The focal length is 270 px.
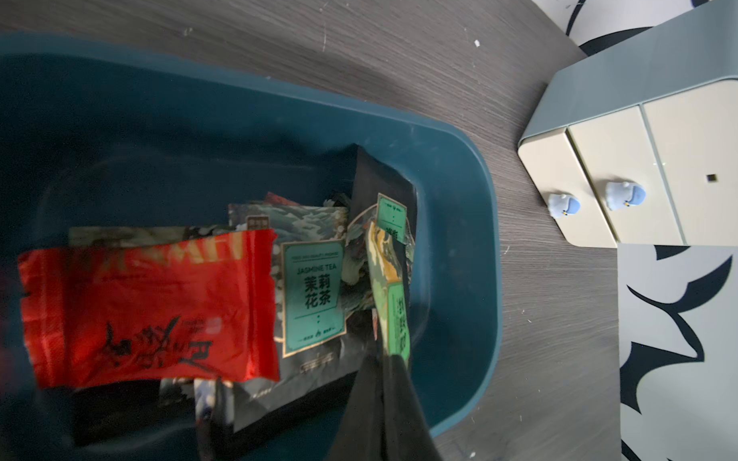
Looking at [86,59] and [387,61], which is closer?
[86,59]

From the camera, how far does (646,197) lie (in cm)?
26.4

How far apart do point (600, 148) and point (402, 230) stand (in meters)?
0.23

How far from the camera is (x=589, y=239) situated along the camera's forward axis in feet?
1.10

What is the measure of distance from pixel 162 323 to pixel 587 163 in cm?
36.1

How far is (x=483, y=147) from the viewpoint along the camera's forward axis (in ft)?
0.91

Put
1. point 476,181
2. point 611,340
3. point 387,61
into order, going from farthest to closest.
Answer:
point 611,340 → point 387,61 → point 476,181

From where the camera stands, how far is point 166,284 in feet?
0.35

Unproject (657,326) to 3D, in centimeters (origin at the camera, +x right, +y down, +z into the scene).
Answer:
(51.3, 15.9, 47.0)

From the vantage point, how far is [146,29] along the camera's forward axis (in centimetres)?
13.7

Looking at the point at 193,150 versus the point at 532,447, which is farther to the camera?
the point at 532,447

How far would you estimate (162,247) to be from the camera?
0.355 feet

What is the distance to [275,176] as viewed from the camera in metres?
0.17

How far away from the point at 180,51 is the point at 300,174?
3.37 inches

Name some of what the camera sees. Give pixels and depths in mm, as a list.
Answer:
- crinkly red foil sachet (148, 309): 108 mm
- teal-labelled jasmine sachet (315, 296): 138 mm

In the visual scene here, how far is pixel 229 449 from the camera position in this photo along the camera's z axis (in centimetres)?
12.4

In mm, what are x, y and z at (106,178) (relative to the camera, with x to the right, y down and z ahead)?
(-122, -23, 127)

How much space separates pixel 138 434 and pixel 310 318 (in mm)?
91
